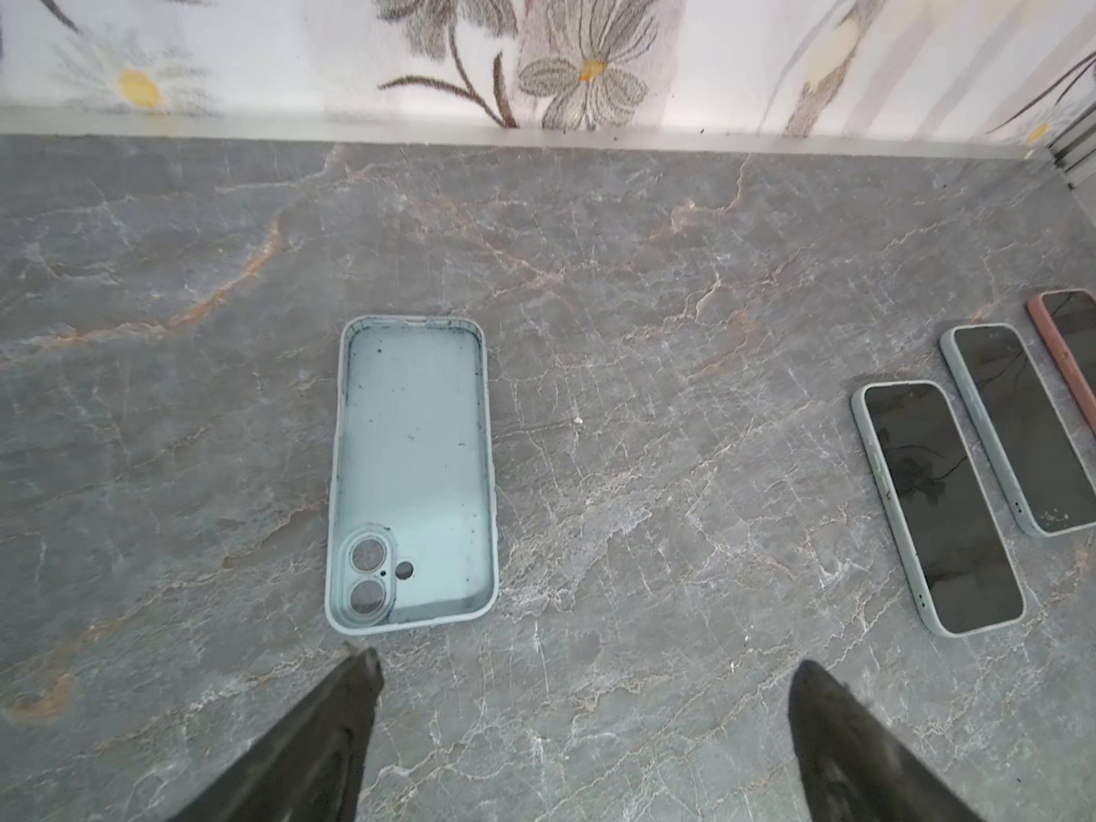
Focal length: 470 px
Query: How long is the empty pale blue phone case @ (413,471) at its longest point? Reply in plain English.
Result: The estimate for the length of the empty pale blue phone case @ (413,471) is 153 millimeters.
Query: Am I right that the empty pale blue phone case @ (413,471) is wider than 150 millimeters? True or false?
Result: False.
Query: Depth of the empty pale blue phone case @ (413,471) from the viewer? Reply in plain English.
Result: In this image, the depth of the empty pale blue phone case @ (413,471) is roughly 238 millimeters.
